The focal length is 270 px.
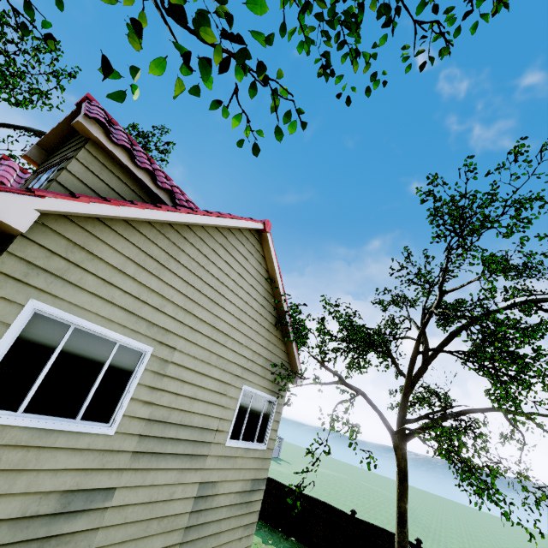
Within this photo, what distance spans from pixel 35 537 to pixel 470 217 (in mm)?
10520

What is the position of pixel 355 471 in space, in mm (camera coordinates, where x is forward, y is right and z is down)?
(53031, 15827, 38199)

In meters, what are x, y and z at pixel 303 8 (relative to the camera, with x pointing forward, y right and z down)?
(3.43, 0.37, -3.33)

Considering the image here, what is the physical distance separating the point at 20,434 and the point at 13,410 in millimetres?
310

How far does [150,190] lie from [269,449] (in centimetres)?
772

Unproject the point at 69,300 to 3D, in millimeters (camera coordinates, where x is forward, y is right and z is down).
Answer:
(3836, -2859, 378)

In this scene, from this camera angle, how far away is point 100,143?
14.9 feet

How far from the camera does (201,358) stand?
5.90 meters

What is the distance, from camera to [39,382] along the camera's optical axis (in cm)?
357

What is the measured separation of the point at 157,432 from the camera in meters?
4.99

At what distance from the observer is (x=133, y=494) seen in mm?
4586

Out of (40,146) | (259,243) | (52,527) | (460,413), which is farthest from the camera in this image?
(460,413)

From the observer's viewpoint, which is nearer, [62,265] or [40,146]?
[62,265]

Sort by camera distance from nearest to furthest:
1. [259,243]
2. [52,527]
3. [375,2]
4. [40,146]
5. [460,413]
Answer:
[375,2]
[52,527]
[40,146]
[259,243]
[460,413]

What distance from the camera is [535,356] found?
6.08m

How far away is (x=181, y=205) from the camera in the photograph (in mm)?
5758

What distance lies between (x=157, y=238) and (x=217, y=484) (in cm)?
569

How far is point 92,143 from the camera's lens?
454cm

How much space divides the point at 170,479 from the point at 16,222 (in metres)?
5.04

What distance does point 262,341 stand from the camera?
7859 mm

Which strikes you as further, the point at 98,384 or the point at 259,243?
the point at 259,243

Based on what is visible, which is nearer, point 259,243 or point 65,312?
point 65,312

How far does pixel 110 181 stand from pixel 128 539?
601 centimetres
